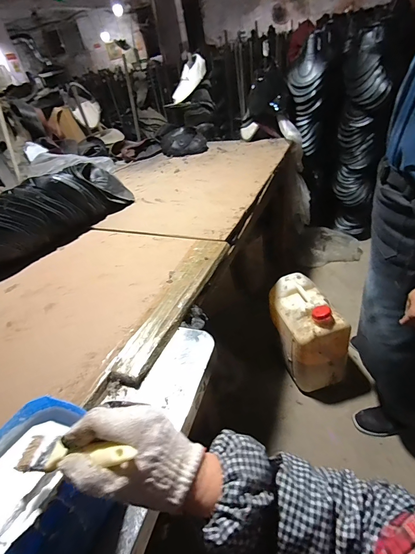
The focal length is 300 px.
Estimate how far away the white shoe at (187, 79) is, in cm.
165.8
